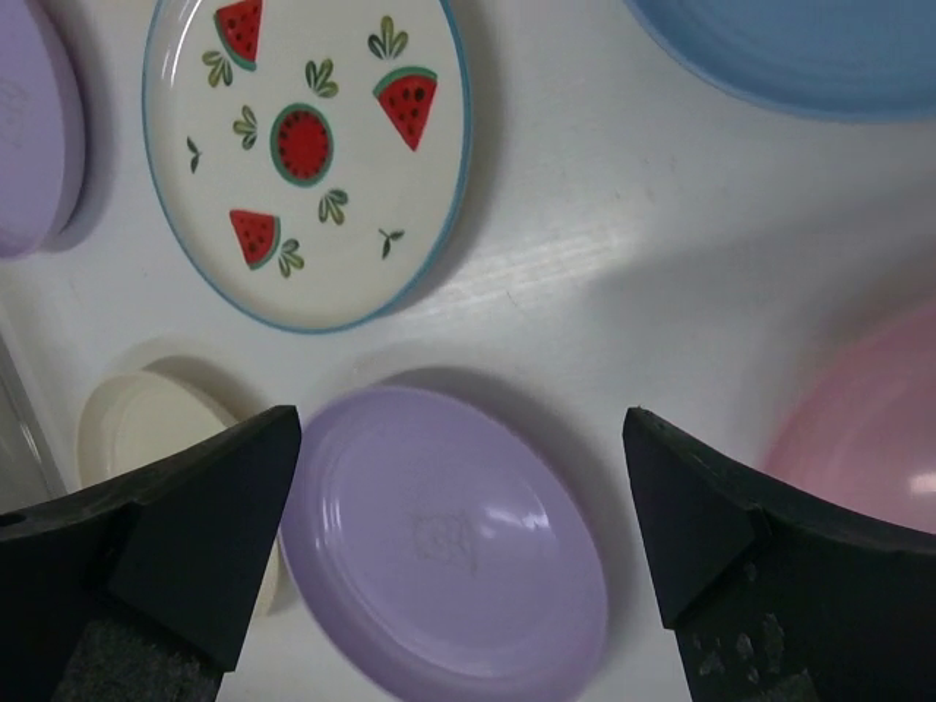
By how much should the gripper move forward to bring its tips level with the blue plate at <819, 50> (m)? The blue plate at <819, 50> is 0.119 m ahead.
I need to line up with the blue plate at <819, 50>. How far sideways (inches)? Roughly 4.7 in right for the blue plate at <819, 50>.
